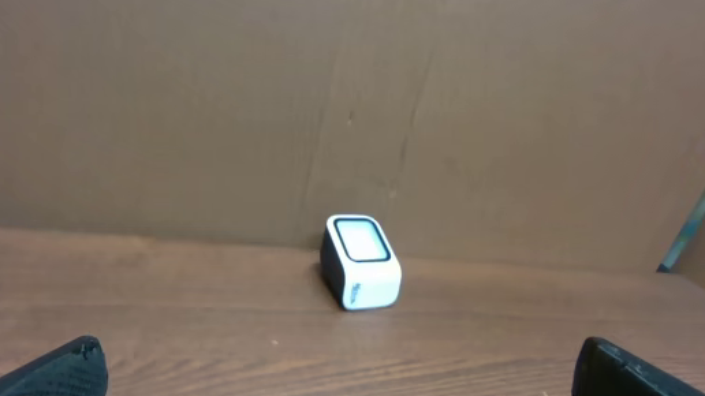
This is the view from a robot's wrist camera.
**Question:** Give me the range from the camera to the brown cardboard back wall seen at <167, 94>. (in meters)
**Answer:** I'd say 0.593 m.

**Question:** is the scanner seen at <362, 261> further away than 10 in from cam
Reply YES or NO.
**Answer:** YES

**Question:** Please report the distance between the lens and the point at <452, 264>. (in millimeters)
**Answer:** The camera is 818 mm from the point at <452, 264>.

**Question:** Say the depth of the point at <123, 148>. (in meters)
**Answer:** Maybe 0.607 m.

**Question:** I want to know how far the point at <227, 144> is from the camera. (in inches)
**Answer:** Depth: 25.3 in.

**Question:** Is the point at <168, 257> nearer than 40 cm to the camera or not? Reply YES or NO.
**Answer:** NO

